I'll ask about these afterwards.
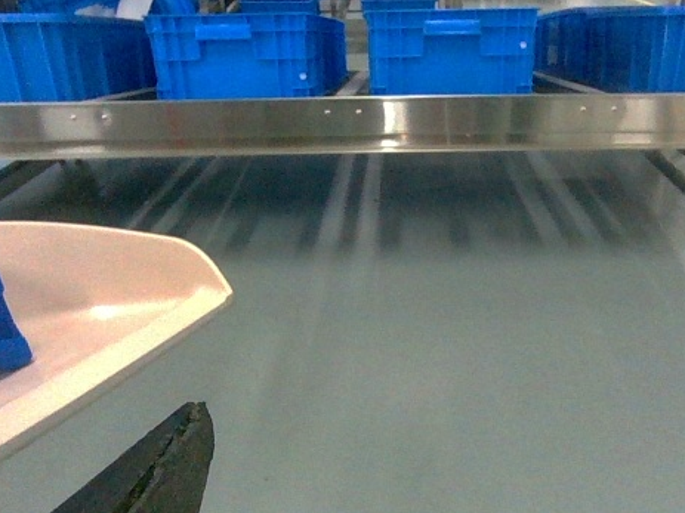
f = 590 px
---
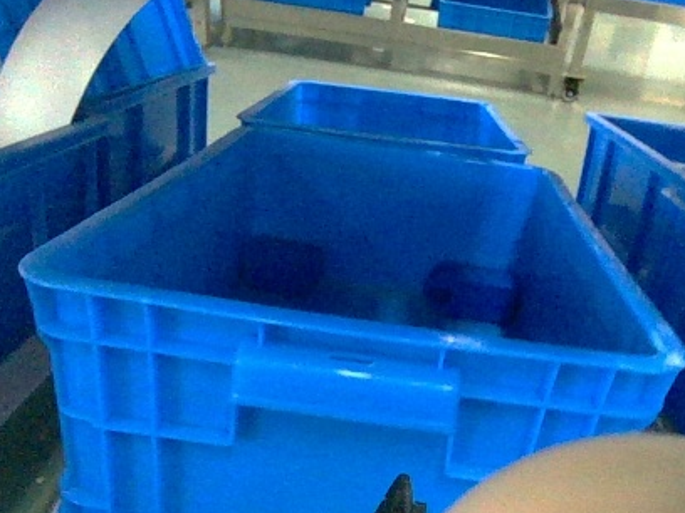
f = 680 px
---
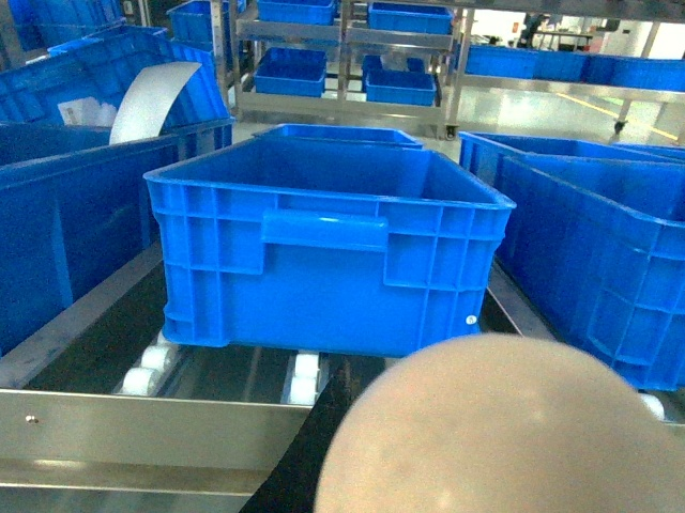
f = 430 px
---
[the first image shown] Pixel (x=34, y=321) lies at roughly thirty centimetres from the camera.
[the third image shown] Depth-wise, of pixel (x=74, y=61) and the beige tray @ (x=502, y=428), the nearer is the beige tray @ (x=502, y=428).
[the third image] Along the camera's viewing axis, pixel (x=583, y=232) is forty-six centimetres out.
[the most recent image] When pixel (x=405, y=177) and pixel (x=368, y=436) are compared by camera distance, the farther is pixel (x=405, y=177).
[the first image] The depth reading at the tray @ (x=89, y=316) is thirty centimetres.
